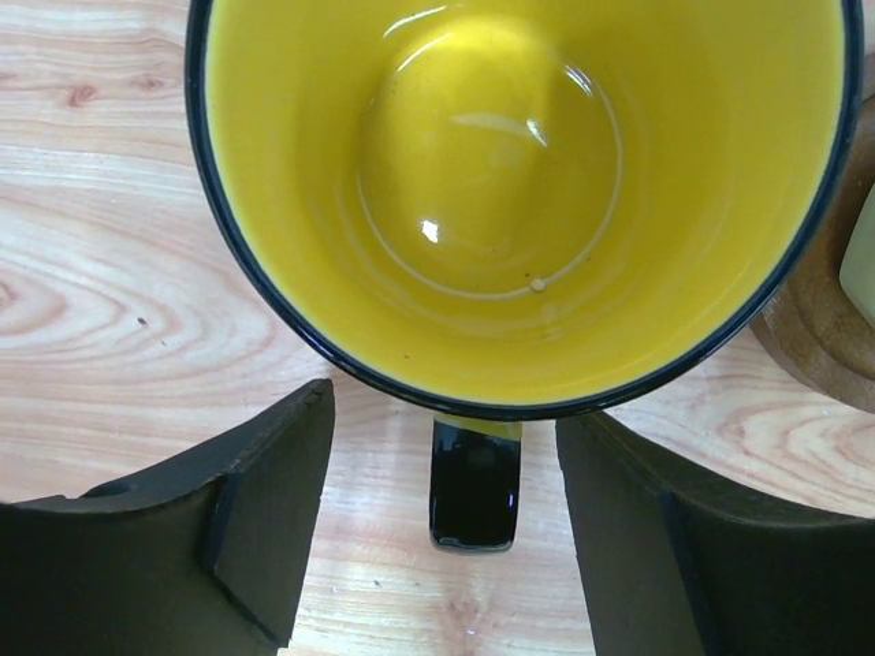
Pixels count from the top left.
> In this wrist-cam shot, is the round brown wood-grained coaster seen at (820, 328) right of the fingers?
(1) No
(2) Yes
2
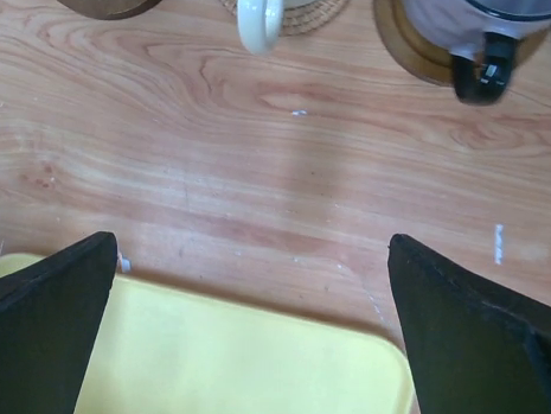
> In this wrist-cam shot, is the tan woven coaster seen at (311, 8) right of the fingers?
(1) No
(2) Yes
2
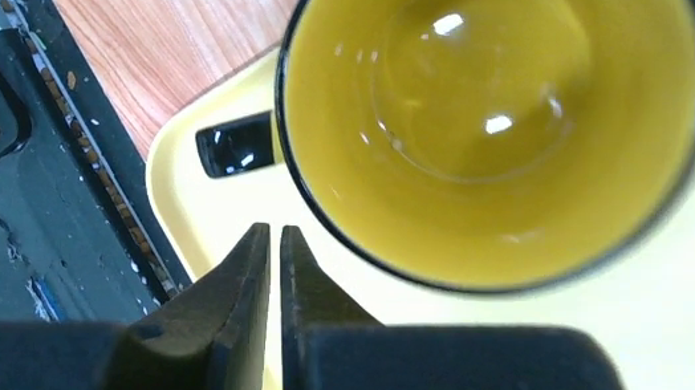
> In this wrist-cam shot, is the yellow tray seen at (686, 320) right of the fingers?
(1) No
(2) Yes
2
